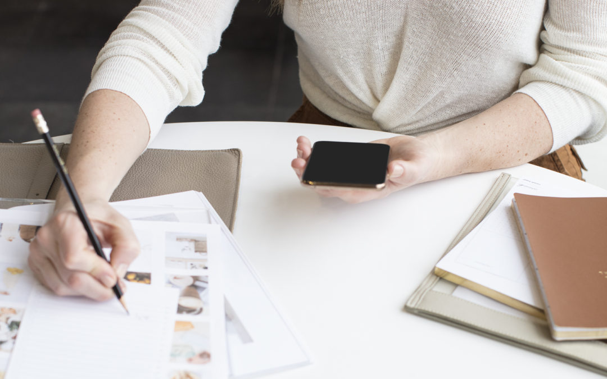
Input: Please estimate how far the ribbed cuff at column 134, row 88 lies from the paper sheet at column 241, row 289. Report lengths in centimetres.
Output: 27.9 centimetres.
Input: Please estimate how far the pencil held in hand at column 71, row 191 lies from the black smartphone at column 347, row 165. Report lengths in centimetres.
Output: 24.0 centimetres.
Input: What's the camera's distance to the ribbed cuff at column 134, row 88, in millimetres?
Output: 801 millimetres.
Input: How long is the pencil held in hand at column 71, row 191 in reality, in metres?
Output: 0.172 metres.
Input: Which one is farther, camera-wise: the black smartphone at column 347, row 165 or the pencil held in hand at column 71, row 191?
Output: The black smartphone.
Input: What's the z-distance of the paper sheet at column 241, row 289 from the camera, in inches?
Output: 25.1 inches.
